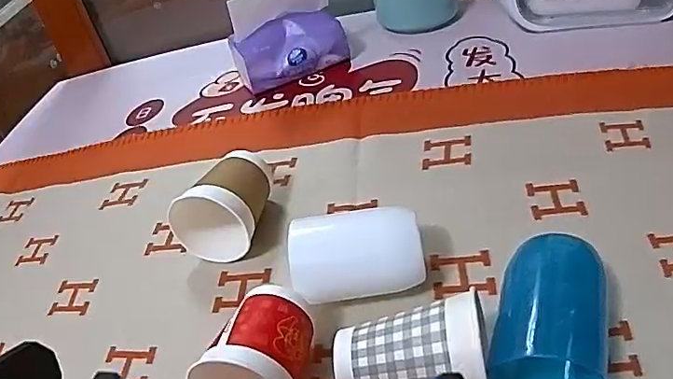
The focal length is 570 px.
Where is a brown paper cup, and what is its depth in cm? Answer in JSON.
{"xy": [216, 216], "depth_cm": 46.9}
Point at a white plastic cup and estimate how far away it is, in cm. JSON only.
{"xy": [356, 253], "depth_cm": 38.5}
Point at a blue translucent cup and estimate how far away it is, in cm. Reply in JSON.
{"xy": [547, 350], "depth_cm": 27.0}
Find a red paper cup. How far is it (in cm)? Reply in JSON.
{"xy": [267, 346], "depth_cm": 33.5}
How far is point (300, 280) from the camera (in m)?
0.392
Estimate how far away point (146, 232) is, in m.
0.556
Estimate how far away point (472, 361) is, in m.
0.282
